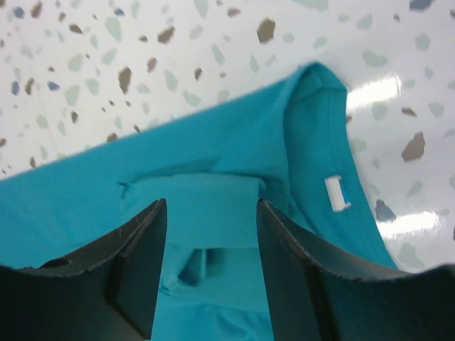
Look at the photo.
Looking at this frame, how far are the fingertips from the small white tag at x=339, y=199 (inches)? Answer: About 5.1 in from the small white tag at x=339, y=199.
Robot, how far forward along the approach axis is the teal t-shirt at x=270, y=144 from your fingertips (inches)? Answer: 3.0 in more.
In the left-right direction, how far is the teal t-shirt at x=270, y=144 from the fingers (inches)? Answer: 1.7 in right, roughly.
